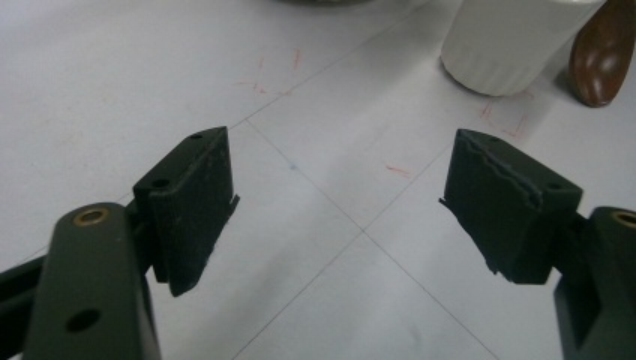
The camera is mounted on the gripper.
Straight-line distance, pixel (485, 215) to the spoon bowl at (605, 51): 8.1 inches.
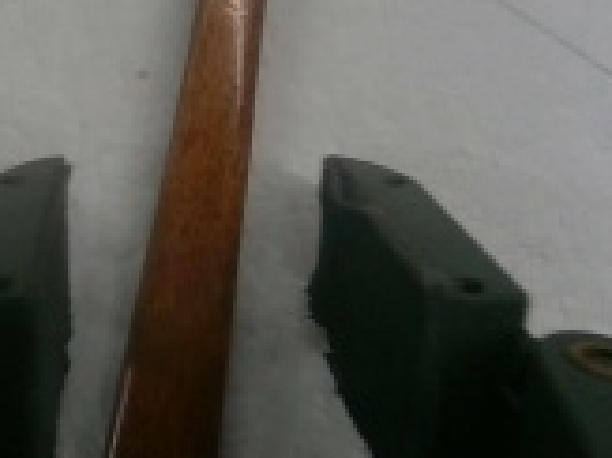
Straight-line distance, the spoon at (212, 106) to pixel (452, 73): 1.7 inches.
